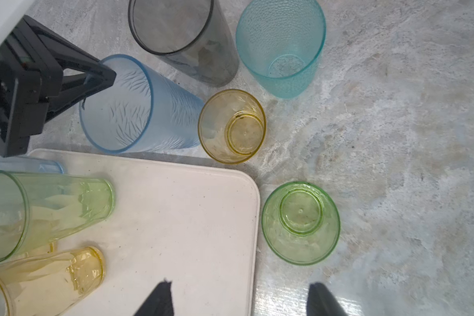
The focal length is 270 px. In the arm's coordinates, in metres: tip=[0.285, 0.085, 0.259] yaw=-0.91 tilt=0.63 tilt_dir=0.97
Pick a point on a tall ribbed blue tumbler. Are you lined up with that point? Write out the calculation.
Tall ribbed blue tumbler: at (160, 117)
Going straight down, the gripper lands at: (289, 215)
Gap right in the image ≈ -0.106 m
Gap up in the image ≈ 0.093 m
Image right, in the arm's axes = (cos(yaw), sin(yaw)) = (cos(-0.91), sin(-0.91)) = (0.614, -0.790)
Image up, in the arm's axes = (-sin(yaw), cos(yaw)) = (0.790, 0.614)
Move = gap right · image right + gap up · image up = -0.106 · (0.614, -0.790) + 0.093 · (0.790, 0.614) = (0.008, 0.141) m
Goal = tip + move = (0.285, 0.085) + (0.008, 0.141) = (0.293, 0.226) m
Distance to move = √(0.008² + 0.141²) = 0.141 m
Lined up (within 0.02 m)? 0.141 ≥ 0.02, so no
